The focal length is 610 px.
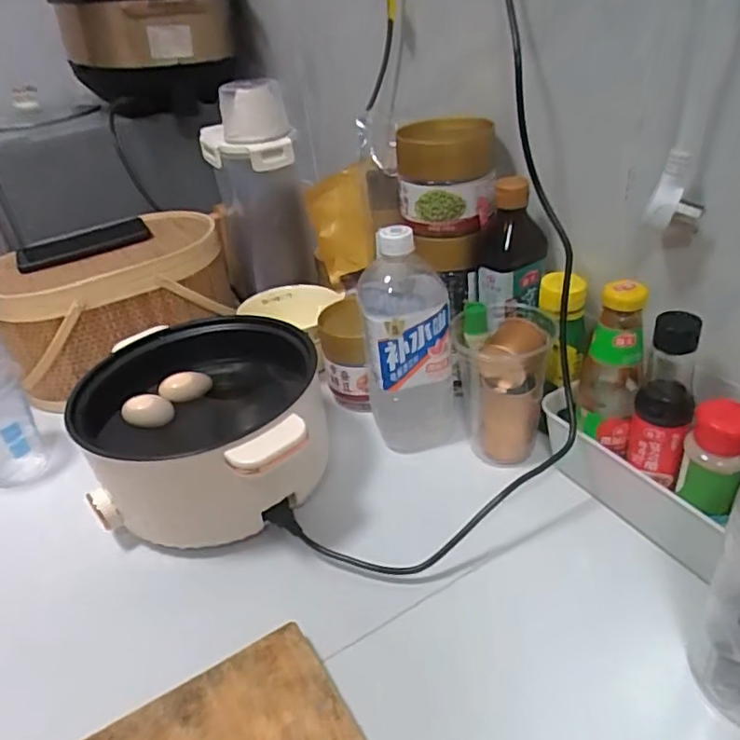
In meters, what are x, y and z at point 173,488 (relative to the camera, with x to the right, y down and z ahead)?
(-0.159, 0.097, 0.499)

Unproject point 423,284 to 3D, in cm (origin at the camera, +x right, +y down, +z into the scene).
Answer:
(5.3, -8.5, 61.0)

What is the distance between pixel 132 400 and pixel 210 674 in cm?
26.9

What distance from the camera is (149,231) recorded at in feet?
2.631

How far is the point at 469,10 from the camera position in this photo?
0.558m

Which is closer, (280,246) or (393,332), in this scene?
(393,332)

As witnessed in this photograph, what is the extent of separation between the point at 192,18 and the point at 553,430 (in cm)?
72.0

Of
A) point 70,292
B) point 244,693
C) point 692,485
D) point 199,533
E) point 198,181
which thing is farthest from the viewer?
point 198,181

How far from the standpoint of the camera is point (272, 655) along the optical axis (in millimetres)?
441

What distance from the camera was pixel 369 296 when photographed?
59.7 cm

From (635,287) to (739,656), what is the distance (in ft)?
0.849

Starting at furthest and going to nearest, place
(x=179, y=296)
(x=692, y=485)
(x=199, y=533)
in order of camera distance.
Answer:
(x=179, y=296)
(x=199, y=533)
(x=692, y=485)

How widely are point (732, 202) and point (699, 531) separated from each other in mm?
235

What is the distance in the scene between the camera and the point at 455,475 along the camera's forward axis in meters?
0.590

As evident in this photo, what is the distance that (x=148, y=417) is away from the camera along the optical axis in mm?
583

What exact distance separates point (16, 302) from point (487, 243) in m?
0.513

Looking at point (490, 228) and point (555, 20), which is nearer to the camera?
point (555, 20)

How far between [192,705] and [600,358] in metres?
0.398

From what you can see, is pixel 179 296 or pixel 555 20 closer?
pixel 555 20

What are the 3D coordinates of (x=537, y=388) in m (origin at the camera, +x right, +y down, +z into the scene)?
(0.152, 0.017, 0.560)

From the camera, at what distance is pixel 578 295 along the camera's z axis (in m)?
0.553

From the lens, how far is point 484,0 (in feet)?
1.775

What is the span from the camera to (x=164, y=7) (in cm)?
81.0
